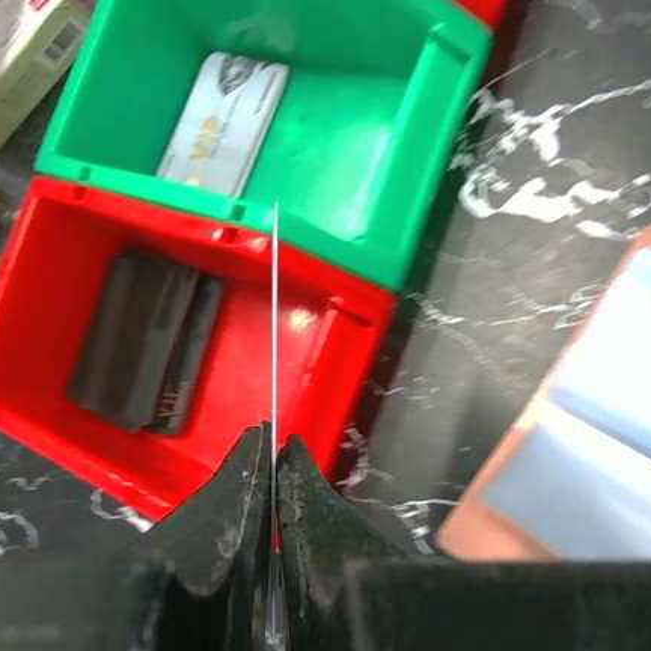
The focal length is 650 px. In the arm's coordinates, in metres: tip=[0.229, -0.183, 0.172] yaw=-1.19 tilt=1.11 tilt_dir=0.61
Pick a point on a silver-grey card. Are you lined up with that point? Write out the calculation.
Silver-grey card: pixel (223, 103)
Where the gripper would land, going straight down: (426, 466)
Error right in the picture: about -0.103 m
Error up in the picture: about 0.202 m
Picture right, in the arm's axes = (cos(yaw), sin(yaw)) = (cos(-1.19), sin(-1.19)) = (0.372, -0.928)
Picture up, in the arm's axes = (-sin(yaw), cos(yaw)) = (0.928, 0.372)
Move = error right * picture right + error up * picture up = -0.103 * (0.372, -0.928) + 0.202 * (0.928, 0.372) = (0.149, 0.171) m
Target = tip + move = (0.229, -0.183) + (0.149, 0.171) = (0.378, -0.012) m
Length of the move = sqrt(0.149^2 + 0.171^2) = 0.227 m
Lined up (within 0.02 m)? 0.227 >= 0.02, so no
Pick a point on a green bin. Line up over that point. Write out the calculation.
Green bin: pixel (365, 151)
Where the gripper would land, going straight down: (426, 466)
Error right in the picture: about -0.024 m
Error up in the picture: about 0.156 m
Picture right, in the arm's axes = (cos(yaw), sin(yaw)) = (cos(-1.19), sin(-1.19)) = (0.372, -0.928)
Picture up, in the arm's axes = (-sin(yaw), cos(yaw)) = (0.928, 0.372)
Move = error right * picture right + error up * picture up = -0.024 * (0.372, -0.928) + 0.156 * (0.928, 0.372) = (0.136, 0.080) m
Target = tip + move = (0.229, -0.183) + (0.136, 0.080) = (0.365, -0.103) m
Length of the move = sqrt(0.136^2 + 0.080^2) = 0.158 m
Lined up before the move (within 0.02 m)? 0.158 >= 0.02, so no
